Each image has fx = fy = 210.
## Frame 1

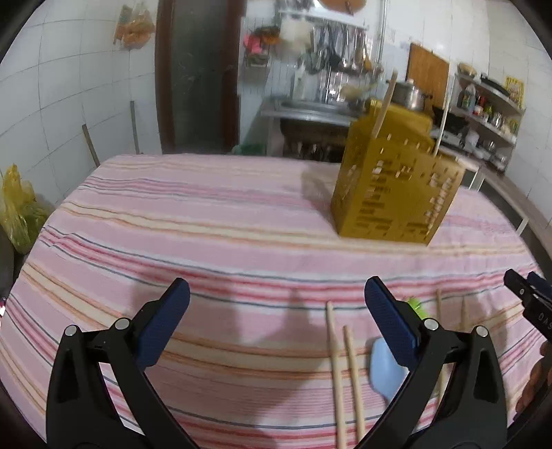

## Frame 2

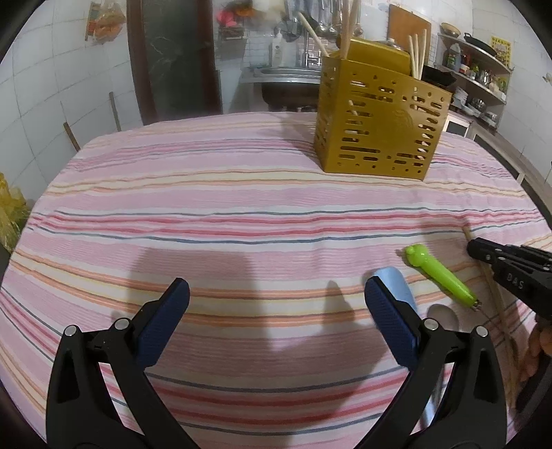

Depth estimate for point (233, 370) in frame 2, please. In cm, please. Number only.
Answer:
9.9
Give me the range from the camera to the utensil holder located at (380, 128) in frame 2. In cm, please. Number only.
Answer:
19.6
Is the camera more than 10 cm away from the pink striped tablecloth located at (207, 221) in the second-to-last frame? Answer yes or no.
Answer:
Yes.
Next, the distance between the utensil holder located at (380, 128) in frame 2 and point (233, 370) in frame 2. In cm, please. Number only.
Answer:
25.0
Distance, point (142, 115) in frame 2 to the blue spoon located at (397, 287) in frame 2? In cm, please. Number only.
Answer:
182.6
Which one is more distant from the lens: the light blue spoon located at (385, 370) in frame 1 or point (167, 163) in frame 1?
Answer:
point (167, 163) in frame 1
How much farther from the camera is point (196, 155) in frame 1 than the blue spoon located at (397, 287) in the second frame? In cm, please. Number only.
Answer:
26.7
